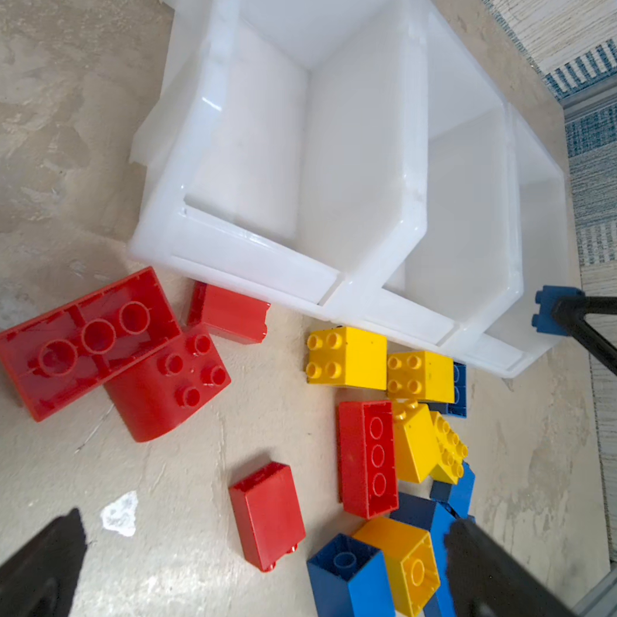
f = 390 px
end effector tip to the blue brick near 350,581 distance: 14.3 centimetres
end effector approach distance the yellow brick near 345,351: 13.0 centimetres
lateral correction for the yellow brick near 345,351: right
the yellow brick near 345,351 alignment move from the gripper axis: right 4.3 centimetres and down 2.8 centimetres
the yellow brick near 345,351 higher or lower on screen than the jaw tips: higher
